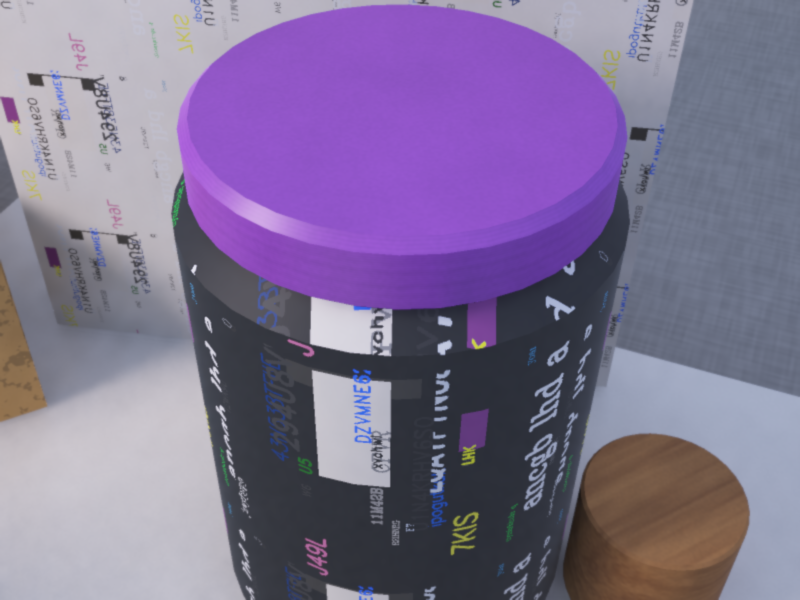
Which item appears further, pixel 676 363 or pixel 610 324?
pixel 676 363

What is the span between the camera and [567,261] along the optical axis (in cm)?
16.5

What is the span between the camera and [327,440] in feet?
0.578

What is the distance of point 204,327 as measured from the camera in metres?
0.181

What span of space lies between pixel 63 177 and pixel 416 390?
161 mm

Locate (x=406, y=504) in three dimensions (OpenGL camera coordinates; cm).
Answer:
(0.1, -3.8, -18.6)

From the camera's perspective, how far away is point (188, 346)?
31.9 centimetres

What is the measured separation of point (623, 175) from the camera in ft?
0.838

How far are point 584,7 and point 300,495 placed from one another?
0.410ft

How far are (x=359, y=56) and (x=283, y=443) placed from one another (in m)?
0.073

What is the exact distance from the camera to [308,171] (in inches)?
6.35

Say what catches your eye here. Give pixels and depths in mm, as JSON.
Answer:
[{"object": "jar", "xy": [399, 297], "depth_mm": 155}]

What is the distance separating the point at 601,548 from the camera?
23.0cm

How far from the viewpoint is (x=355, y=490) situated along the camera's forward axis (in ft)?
0.603

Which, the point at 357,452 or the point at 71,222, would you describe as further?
the point at 71,222

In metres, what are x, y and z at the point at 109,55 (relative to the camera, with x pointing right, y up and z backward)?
(-0.073, 0.062, -0.254)

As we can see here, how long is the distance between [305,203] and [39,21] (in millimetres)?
133
